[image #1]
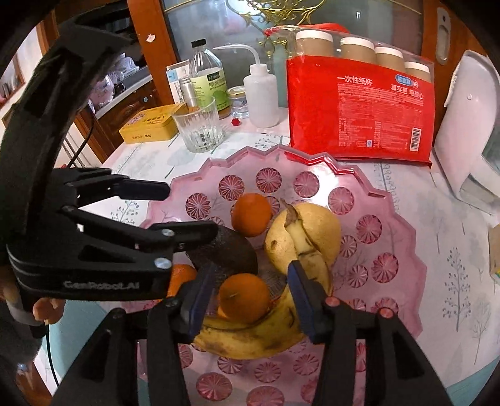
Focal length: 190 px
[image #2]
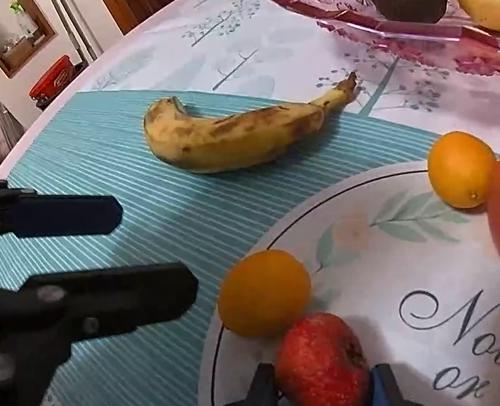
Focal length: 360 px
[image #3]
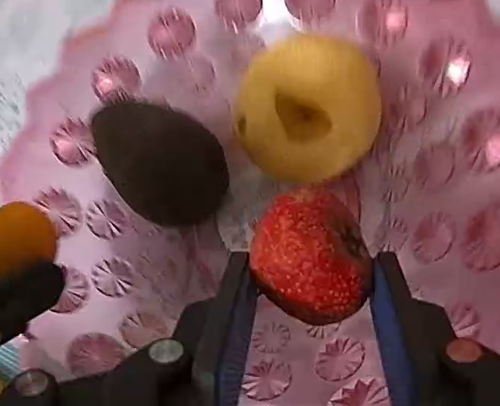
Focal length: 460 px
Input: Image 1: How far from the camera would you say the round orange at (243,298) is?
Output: Somewhere near 12.4 cm.
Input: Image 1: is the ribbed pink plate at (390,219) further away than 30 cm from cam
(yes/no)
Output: No
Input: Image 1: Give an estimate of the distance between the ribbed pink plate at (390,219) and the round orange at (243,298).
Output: I'd say 15.1 cm.
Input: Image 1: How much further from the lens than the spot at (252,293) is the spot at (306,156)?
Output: It's 6.9 cm farther away.
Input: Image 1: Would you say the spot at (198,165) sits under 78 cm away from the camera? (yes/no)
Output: Yes
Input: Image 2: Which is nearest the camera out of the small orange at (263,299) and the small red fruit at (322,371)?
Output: The nearer one is the small red fruit.
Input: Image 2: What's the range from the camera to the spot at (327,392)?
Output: Somewhere near 9.2 cm.
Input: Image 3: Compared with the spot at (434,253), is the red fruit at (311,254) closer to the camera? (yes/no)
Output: Yes
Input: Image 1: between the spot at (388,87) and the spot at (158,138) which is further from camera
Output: The spot at (158,138) is farther.
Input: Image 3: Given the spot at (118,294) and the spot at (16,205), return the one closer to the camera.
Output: The spot at (16,205) is closer.
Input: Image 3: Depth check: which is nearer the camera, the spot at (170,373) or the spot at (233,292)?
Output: The spot at (170,373) is closer.
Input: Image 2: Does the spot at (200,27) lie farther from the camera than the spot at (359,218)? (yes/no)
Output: Yes
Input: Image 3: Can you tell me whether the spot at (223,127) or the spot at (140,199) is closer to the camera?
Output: Going with the spot at (140,199).
